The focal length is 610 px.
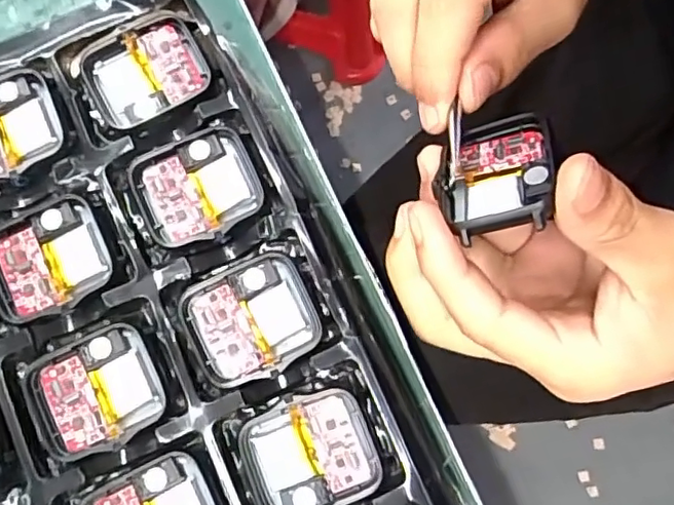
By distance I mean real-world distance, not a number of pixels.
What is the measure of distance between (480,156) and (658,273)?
6.7 centimetres

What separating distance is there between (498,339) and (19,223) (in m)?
0.170

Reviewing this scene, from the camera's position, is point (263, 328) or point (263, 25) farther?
point (263, 25)

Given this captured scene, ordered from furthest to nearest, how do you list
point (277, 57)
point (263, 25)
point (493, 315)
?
1. point (277, 57)
2. point (263, 25)
3. point (493, 315)

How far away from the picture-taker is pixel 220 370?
206 millimetres

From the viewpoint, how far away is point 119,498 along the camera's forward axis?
203 mm

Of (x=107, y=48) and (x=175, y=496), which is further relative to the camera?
(x=107, y=48)

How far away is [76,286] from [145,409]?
0.163ft

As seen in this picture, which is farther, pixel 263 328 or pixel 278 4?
pixel 278 4

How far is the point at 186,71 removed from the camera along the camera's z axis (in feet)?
0.748

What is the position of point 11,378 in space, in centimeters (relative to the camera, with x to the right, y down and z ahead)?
(-11.1, 4.3, 20.9)

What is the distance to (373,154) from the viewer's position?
40.54 inches

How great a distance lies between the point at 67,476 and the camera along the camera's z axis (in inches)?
7.86

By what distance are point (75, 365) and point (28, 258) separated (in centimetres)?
4.2

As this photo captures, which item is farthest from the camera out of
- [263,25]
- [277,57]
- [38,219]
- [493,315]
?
[277,57]

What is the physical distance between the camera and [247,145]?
22.7 cm

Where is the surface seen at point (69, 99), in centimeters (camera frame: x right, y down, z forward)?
(-9.9, -5.7, 22.5)

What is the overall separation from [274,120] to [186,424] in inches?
5.58

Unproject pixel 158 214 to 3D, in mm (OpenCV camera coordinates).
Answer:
(-63, -14, 217)

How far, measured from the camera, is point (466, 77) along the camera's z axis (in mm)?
207

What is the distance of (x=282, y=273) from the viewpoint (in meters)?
0.213

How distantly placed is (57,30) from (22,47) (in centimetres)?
1.4

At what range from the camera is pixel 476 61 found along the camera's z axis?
0.208 m
